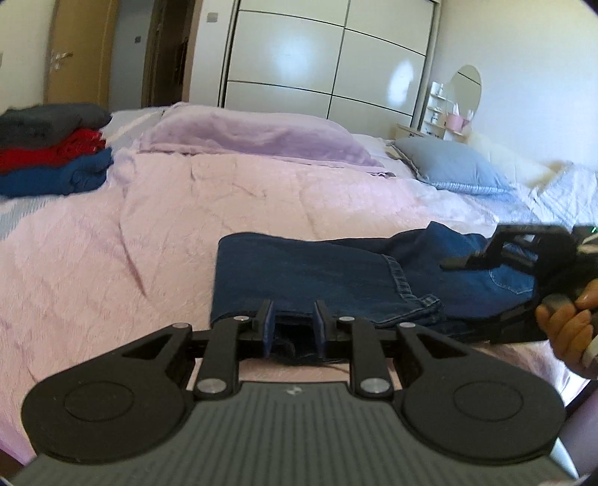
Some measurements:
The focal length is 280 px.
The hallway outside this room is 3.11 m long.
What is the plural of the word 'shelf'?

The plural of 'shelf' is 'shelves'.

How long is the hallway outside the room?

The hallway is 3.11 m long.

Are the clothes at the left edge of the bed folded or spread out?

They are folded and stacked in a pile.

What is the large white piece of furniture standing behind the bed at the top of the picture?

It is a wardrobe with white panelled doors.

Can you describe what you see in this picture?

A black gripper is in front of a bed with a pink cover, where dark blue denim clothing lies near a stack of folded clothes, with pillows, a white wardrobe and a door behind.

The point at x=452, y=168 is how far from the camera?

86.6 cm

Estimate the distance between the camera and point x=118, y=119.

81.0 cm

